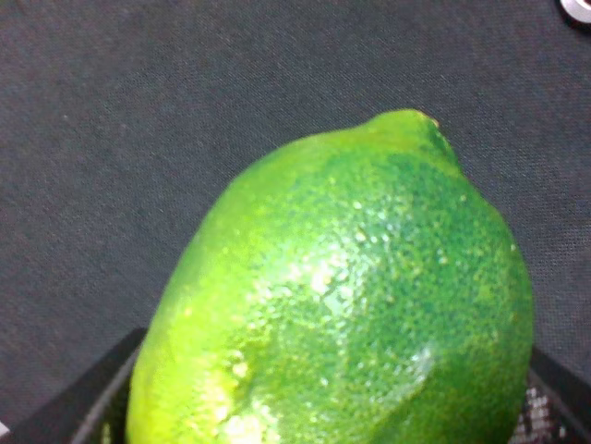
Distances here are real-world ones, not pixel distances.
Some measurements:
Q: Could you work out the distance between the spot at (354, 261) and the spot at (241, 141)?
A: 23.2 cm
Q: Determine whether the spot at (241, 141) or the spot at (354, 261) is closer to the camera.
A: the spot at (354, 261)
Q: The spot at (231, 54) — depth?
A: 30.0 cm
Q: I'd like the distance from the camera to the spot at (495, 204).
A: 29.6 cm
